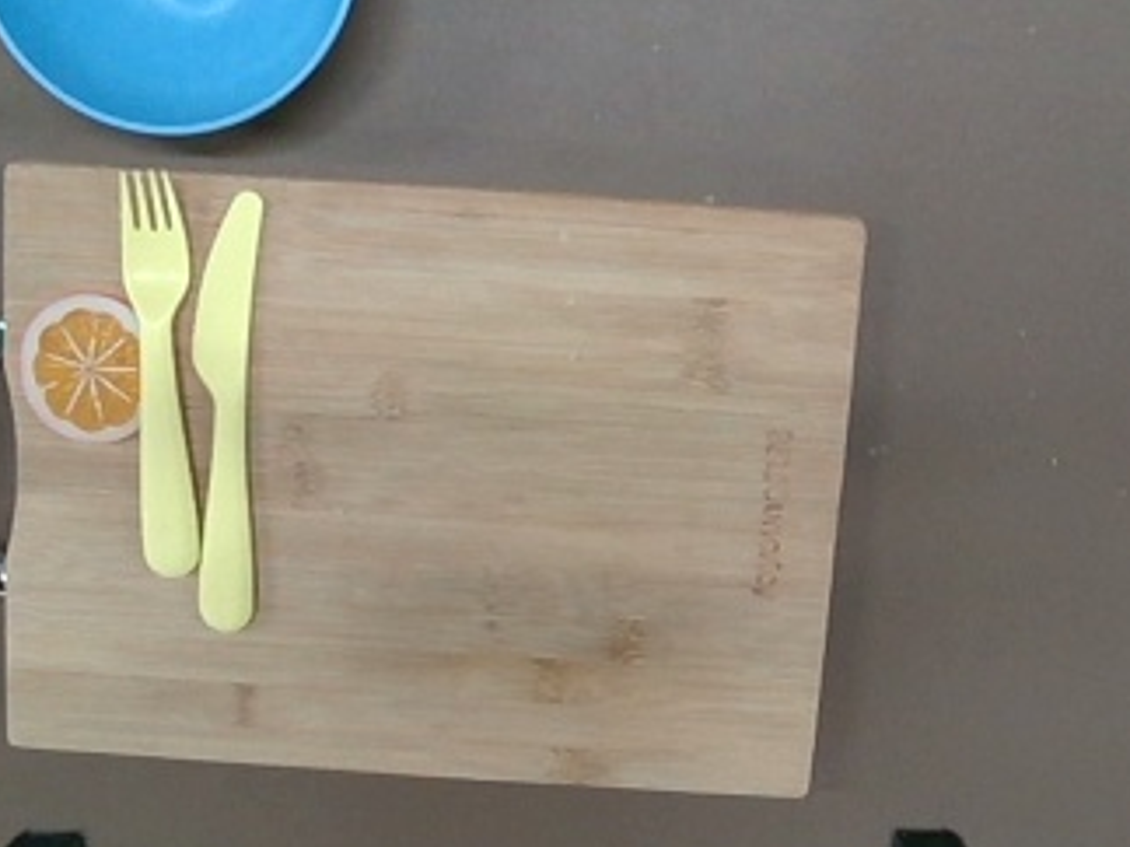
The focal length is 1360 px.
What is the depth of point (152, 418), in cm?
51.8
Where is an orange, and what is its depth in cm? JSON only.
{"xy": [82, 341], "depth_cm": 51.8}
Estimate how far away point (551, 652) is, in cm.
54.1
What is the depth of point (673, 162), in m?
0.521
